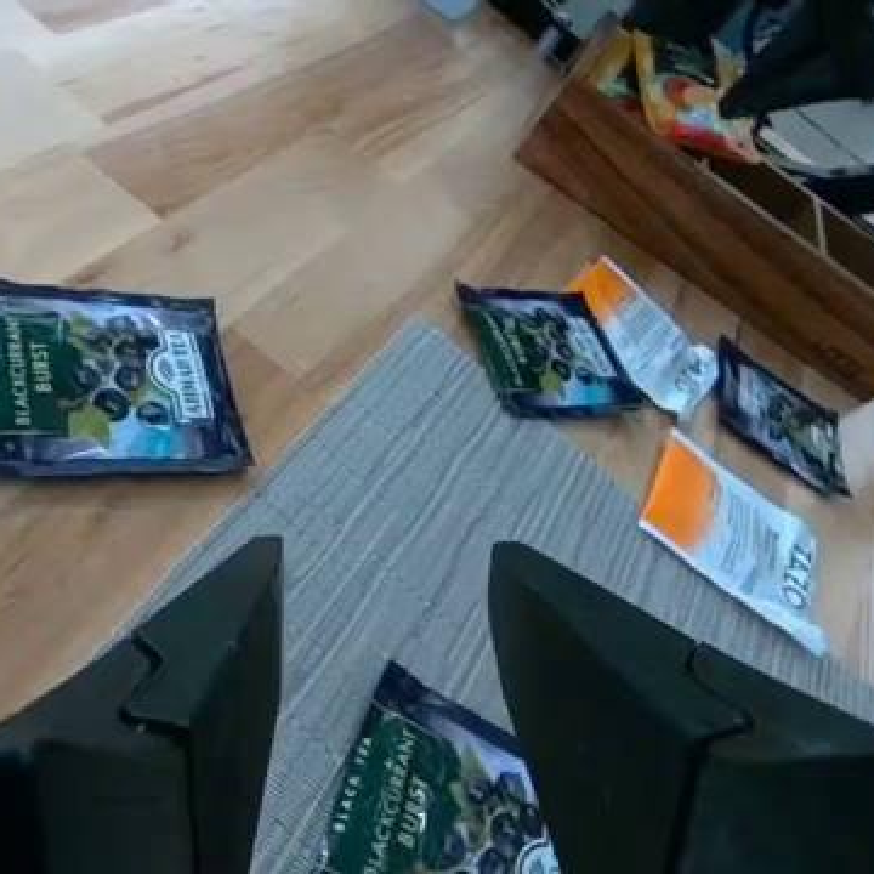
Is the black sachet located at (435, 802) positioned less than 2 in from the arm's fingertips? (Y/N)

N

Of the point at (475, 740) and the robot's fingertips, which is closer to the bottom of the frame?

the point at (475, 740)

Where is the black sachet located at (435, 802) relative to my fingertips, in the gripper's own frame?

0.6 in right, 3.7 in down, 2.2 in forward

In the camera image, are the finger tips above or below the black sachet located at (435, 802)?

above

